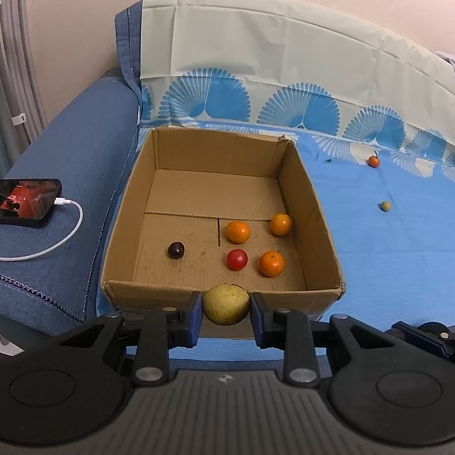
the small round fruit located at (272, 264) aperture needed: 3.8 cm
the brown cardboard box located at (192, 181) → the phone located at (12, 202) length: 34.5 cm
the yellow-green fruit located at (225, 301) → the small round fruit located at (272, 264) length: 25.6 cm
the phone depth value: 25.4 cm
